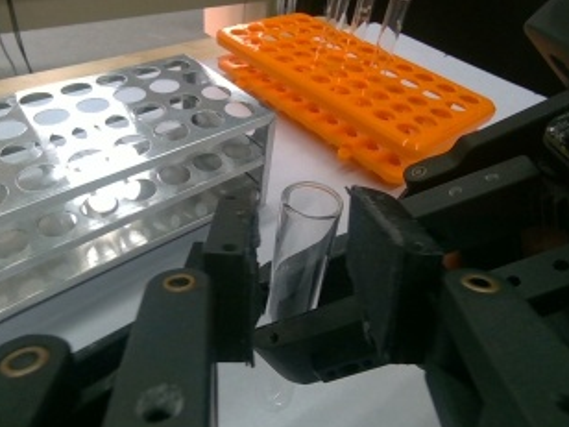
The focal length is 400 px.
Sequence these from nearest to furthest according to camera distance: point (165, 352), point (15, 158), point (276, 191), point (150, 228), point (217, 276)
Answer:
point (165, 352) < point (217, 276) < point (15, 158) < point (150, 228) < point (276, 191)

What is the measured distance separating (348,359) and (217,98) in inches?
7.30

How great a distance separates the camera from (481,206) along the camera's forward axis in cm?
11.7

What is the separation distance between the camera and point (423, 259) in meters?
0.071

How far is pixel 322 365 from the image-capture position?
11.0 cm

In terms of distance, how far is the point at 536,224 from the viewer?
11.9 cm

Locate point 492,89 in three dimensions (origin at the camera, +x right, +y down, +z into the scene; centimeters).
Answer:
(24.3, -14.5, 48.3)

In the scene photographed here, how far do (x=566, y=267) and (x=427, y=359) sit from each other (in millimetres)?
44

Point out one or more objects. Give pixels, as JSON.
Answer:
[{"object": "clear glass test tube", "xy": [305, 244]}]

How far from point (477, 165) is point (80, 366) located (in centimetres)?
12.1

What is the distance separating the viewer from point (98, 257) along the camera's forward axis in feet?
0.701

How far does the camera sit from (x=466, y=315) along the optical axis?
62 mm

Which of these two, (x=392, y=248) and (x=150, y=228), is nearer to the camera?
(x=392, y=248)

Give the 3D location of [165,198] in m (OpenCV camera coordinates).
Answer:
(-0.067, -0.008, 0.223)

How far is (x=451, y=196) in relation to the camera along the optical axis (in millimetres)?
119

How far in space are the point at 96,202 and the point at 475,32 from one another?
113.7cm

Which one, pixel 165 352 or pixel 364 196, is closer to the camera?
pixel 165 352

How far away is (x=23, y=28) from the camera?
1233mm
